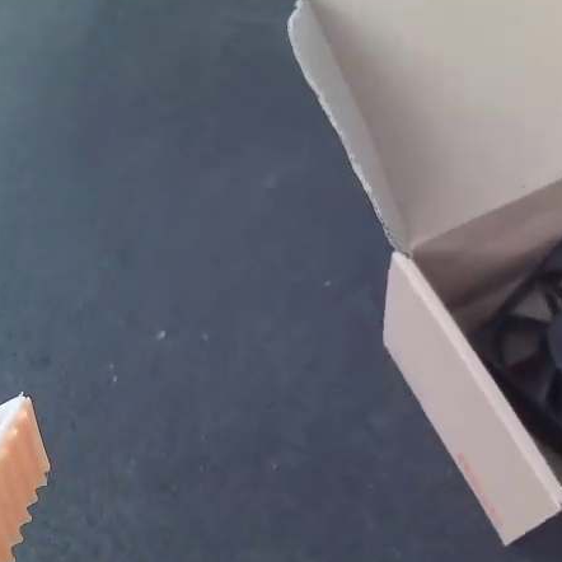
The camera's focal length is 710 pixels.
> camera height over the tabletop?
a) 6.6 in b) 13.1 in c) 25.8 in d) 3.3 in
b)
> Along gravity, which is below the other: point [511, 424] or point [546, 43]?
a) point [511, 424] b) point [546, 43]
a)
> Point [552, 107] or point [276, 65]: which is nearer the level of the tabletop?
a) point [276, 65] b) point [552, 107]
a)
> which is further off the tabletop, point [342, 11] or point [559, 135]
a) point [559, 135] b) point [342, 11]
b)
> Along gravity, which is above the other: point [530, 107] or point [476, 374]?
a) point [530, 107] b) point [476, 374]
a)
